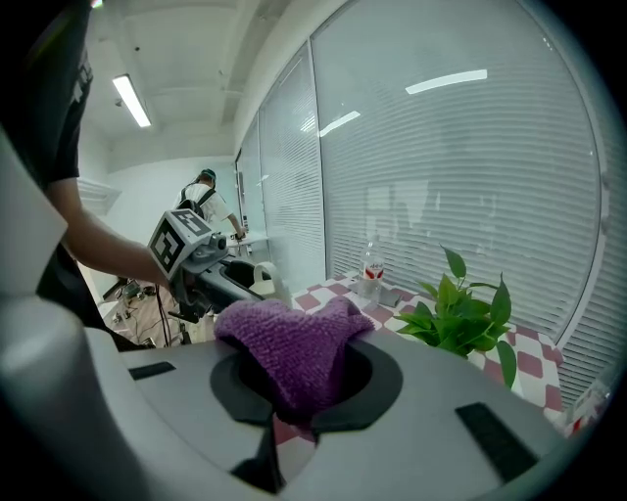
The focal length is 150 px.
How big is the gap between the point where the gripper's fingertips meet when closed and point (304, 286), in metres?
1.147

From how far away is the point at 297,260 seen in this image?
1221 millimetres

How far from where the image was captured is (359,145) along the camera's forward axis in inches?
21.85

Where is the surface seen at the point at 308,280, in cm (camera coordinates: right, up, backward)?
(-3.2, -24.9, -113.8)

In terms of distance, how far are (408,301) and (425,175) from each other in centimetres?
41.9

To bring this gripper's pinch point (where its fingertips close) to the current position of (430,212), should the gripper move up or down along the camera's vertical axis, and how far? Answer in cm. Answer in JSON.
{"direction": "up", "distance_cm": 17.0}

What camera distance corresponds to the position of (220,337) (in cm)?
6.5

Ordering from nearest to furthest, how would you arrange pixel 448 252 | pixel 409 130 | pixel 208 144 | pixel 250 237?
pixel 448 252 → pixel 409 130 → pixel 250 237 → pixel 208 144

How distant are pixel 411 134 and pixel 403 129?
4.1cm

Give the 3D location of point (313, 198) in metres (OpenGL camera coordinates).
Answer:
(0.011, 0.310, -0.880)

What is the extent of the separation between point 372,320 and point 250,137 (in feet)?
8.050

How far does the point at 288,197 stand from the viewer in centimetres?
114.2

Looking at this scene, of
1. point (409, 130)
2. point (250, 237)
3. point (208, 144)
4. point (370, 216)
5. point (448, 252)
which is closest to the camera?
point (448, 252)

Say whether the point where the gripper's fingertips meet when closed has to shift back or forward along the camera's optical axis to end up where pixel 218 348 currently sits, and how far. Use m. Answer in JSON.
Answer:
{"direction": "back", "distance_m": 0.048}

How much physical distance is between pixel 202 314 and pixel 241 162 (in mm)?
2923

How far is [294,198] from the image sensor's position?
107.0 centimetres

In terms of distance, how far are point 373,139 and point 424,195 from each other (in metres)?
0.305

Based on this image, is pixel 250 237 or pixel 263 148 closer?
pixel 263 148

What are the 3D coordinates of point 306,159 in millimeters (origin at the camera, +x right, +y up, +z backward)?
(-39, 571, -858)

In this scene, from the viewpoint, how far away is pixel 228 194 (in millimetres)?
2837

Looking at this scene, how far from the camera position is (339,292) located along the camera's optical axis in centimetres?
53.3

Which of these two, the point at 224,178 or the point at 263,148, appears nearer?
the point at 263,148

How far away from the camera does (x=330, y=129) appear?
65.1 cm

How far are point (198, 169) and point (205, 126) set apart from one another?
897mm

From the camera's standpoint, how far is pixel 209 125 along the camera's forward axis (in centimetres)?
206.6

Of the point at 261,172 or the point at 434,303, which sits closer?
the point at 434,303

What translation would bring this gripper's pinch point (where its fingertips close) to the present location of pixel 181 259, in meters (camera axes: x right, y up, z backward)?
(-0.150, 0.039, -0.037)
